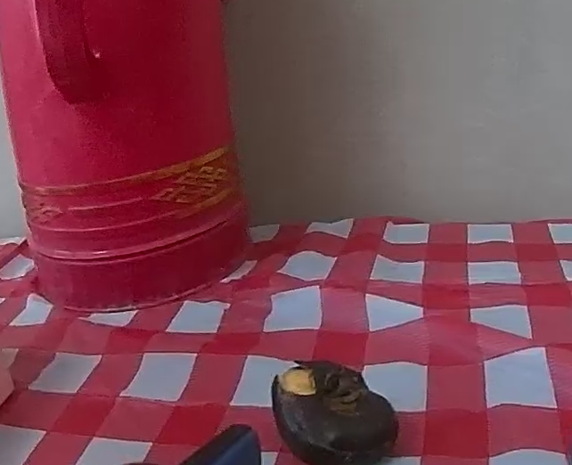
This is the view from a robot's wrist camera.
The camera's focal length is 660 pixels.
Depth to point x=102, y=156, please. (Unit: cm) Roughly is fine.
35 cm
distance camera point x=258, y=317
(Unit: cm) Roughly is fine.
35 cm
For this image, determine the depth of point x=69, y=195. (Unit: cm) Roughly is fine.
36 cm
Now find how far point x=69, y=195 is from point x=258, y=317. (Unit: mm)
127 mm
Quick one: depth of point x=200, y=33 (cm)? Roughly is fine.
36 cm
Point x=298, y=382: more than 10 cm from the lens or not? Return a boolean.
True
